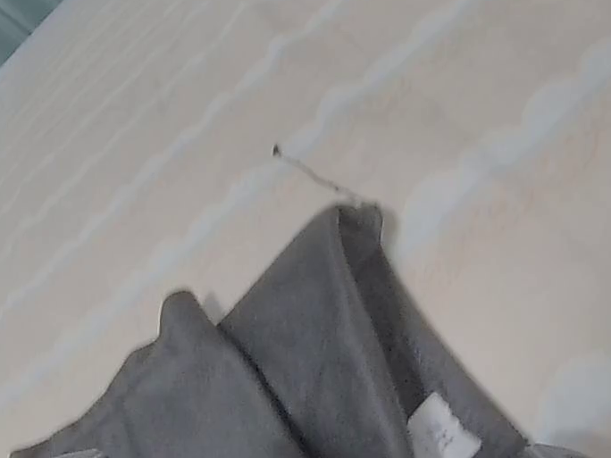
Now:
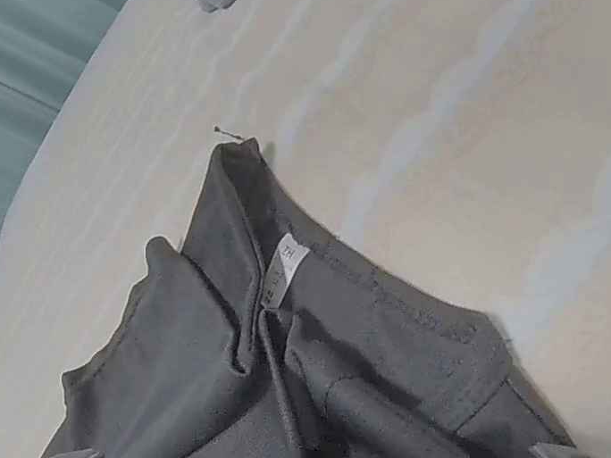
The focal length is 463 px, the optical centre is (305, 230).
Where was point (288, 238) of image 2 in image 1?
[439, 405]
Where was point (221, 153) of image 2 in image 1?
[338, 219]
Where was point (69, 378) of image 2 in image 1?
out of view
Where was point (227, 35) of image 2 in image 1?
[298, 14]
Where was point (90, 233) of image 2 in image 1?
[51, 217]
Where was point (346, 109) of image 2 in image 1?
[548, 220]
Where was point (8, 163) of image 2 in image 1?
out of view
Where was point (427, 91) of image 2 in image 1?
out of view
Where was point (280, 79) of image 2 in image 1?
[405, 116]
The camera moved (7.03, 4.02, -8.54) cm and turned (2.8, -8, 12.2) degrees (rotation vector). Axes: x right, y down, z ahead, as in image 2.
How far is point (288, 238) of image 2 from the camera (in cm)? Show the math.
Match in image 1: (439, 405)
Lens distortion: too large to triangulate
Estimated depth ≈ 19.6 cm
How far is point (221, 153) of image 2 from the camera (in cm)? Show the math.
Match in image 1: (338, 219)
Lens distortion: small
Corrected for the turn = (338, 219) rotated by (-2.8, 8, -12.2) degrees = (403, 228)
Disparity in x = 403 − 221 = 182 px
Pixels from centre = 403 − 305 = 98 px
Depth = (focal length × move right − pixels from centre × move ahead) / disparity = (463 × 7.03 − 98 × (-8.54)) / 182 = (3254.89 − (-836.92)) / 182 = 4091.81 / 182 = 22.5 cm
